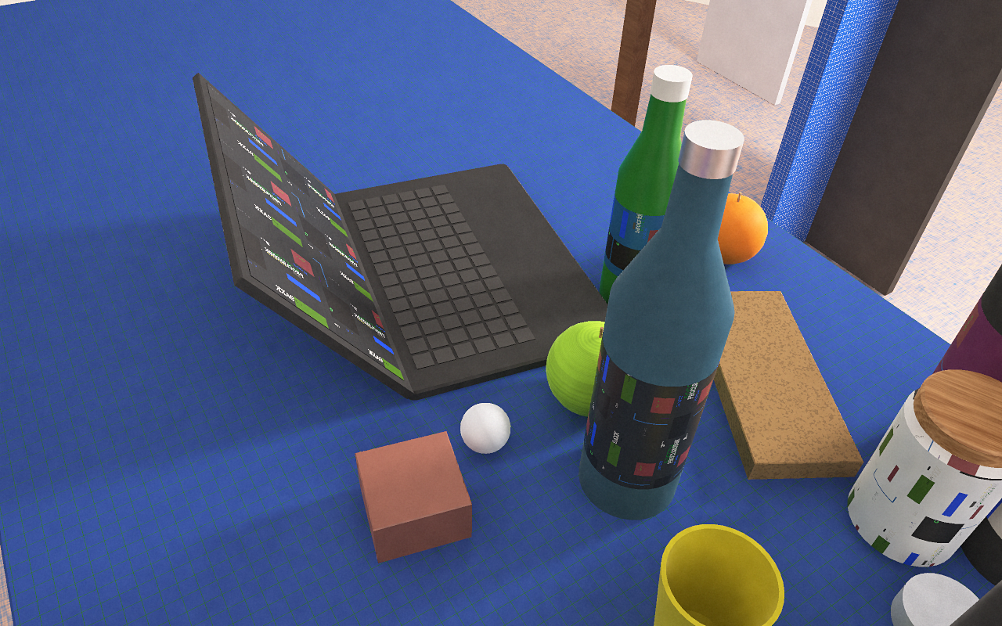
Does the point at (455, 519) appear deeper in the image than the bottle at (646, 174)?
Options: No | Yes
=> No
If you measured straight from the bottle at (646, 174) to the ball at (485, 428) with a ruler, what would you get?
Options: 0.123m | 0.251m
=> 0.251m
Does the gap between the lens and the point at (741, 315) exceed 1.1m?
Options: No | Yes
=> No
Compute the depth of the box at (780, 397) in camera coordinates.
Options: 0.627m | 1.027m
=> 0.627m
